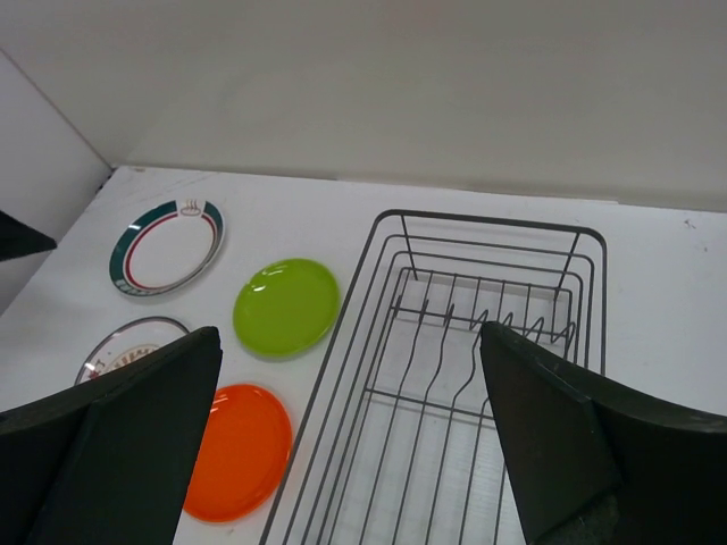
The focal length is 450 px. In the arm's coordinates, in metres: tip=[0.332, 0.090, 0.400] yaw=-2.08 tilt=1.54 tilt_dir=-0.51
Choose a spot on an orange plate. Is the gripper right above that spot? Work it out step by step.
Orange plate: at (243, 454)
Spot straight below the gripper: (436, 522)
Error right in the picture ≈ -0.212 m
Error up in the picture ≈ 0.078 m
Picture right, in the arm's axes = (cos(yaw), sin(yaw)) = (cos(-2.08), sin(-2.08)) = (-0.487, -0.873)
Picture up, in the arm's axes = (-sin(yaw), cos(yaw)) = (0.873, -0.487)
Move = error right · picture right + error up · picture up = -0.212 · (-0.487, -0.873) + 0.078 · (0.873, -0.487) = (0.171, 0.147) m
Target = tip + move = (0.332, 0.090) + (0.171, 0.147) = (0.503, 0.237) m
Length of the move = √(0.171² + 0.147²) = 0.225 m
Lined up (within 0.02 m)? 0.225 ≥ 0.02, so no
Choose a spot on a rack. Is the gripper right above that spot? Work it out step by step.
Rack: at (398, 462)
Spot straight below the gripper: (436, 522)
Error right in the picture ≈ -0.034 m
Error up in the picture ≈ 0.059 m
Picture right, in the arm's axes = (cos(yaw), sin(yaw)) = (cos(-2.08), sin(-2.08)) = (-0.487, -0.873)
Picture up, in the arm's axes = (-sin(yaw), cos(yaw)) = (0.873, -0.487)
Move = error right · picture right + error up · picture up = -0.034 · (-0.487, -0.873) + 0.059 · (0.873, -0.487) = (0.068, 0.001) m
Target = tip + move = (0.332, 0.090) + (0.068, 0.001) = (0.400, 0.091) m
Length of the move = √(0.068² + 0.001²) = 0.068 m
Lined up (within 0.02 m)? 0.068 ≥ 0.02, so no
